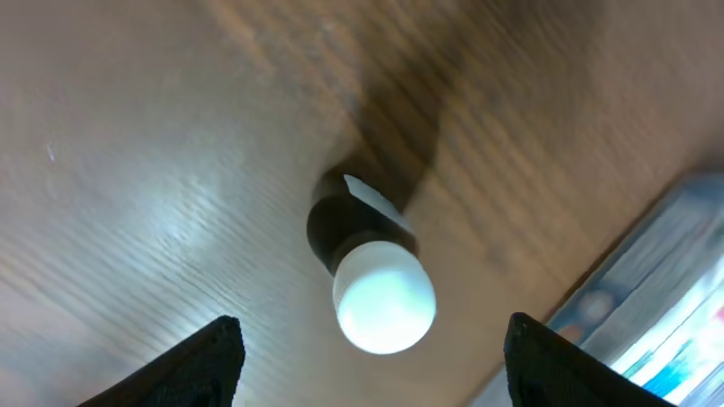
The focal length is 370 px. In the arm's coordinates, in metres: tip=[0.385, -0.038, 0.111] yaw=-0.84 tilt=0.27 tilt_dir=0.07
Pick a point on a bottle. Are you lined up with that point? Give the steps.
Bottle: at (360, 236)
Where the gripper would land: (354, 308)
Offset right in the image ~ 0.005 m
Offset up in the image ~ 0.013 m
Image right, in the arm's axes = (cos(yaw), sin(yaw)) = (cos(-0.84), sin(-0.84)) = (0.667, -0.745)
Image up, in the arm's axes = (-sin(yaw), cos(yaw)) = (0.745, 0.667)
Move = offset right * image right + offset up * image up = 0.005 * (0.667, -0.745) + 0.013 * (0.745, 0.667) = (0.013, 0.005) m
Target = tip + move = (0.385, -0.038) + (0.013, 0.005) = (0.398, -0.033) m
Distance to move = sqrt(0.013**2 + 0.005**2) = 0.014 m
Lined up (within 0.02 m)? 0.014 < 0.02, so yes
